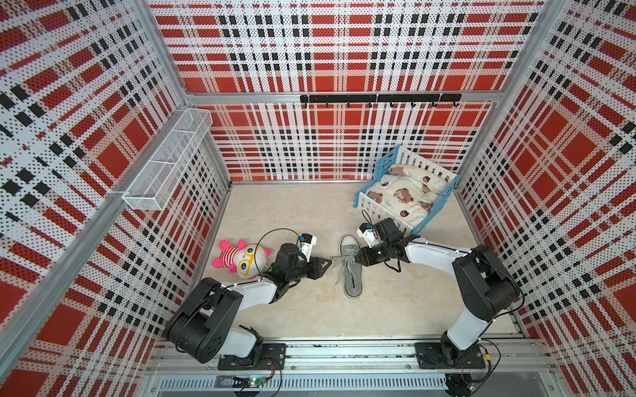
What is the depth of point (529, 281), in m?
0.827
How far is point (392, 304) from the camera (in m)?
0.855
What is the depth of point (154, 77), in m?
0.784
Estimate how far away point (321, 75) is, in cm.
86.7
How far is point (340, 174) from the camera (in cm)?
127.6
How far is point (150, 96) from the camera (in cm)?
76.1
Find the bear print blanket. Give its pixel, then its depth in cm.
(412, 195), 103.9 cm
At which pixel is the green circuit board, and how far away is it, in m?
(237, 381), 0.736 m
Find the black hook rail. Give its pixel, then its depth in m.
(326, 98), 0.899 m
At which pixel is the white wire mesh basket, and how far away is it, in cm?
(151, 189), 69.8 cm
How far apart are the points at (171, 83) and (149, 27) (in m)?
0.163
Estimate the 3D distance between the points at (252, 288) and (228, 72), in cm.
75.1
